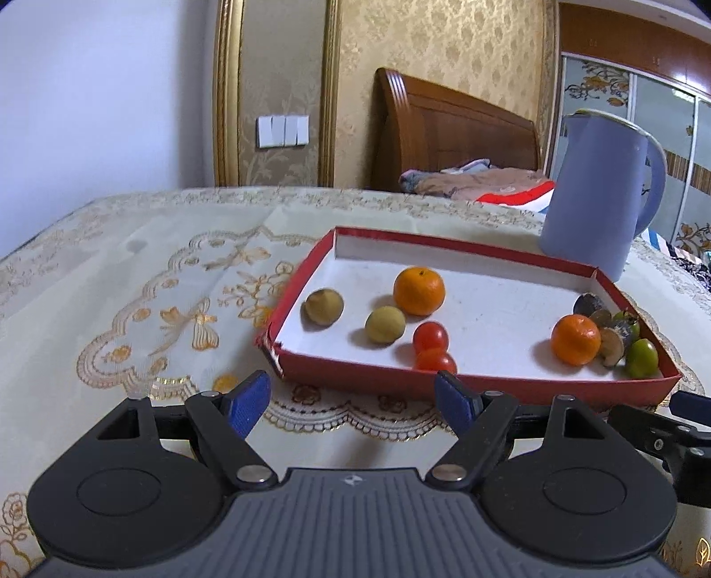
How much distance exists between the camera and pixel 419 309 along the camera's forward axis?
10.19 inches

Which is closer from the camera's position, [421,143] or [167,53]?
[167,53]

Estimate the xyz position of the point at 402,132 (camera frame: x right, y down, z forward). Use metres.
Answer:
(0.184, -0.592, 1.098)

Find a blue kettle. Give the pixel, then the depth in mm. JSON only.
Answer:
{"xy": [599, 190], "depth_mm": 332}

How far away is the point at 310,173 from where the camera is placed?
1007mm

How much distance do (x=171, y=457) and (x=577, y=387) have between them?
0.690 feet

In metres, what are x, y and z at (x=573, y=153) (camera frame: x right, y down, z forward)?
(0.304, -0.195, 0.352)

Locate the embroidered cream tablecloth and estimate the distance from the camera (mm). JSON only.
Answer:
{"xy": [145, 284], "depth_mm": 287}

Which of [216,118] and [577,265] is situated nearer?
[577,265]

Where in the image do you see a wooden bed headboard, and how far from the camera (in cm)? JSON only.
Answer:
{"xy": [449, 130], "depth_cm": 130.6}

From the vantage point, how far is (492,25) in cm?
134.3

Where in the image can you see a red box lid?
[480,385]

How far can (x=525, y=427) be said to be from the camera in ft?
0.290

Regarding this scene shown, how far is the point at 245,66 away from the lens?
70.3cm

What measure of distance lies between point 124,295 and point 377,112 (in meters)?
1.144

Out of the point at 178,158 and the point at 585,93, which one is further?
the point at 585,93

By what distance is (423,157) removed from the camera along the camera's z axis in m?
1.208

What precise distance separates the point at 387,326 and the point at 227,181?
0.766m

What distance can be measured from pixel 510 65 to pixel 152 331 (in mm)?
2411

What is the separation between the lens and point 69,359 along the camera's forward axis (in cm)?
18.8

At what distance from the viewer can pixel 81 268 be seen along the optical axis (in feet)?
1.002
